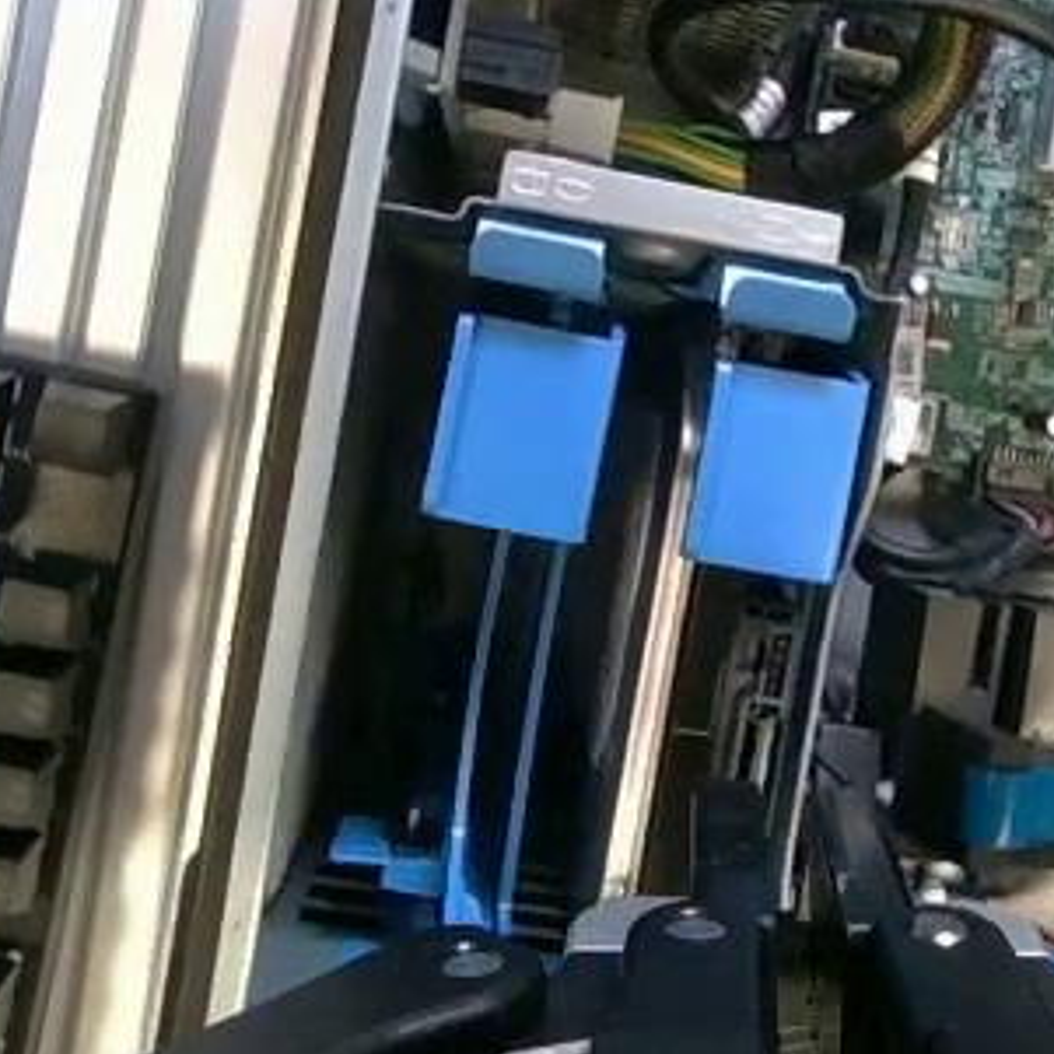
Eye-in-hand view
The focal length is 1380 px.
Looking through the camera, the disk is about 17.5 cm away.
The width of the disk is 2.1 cm.
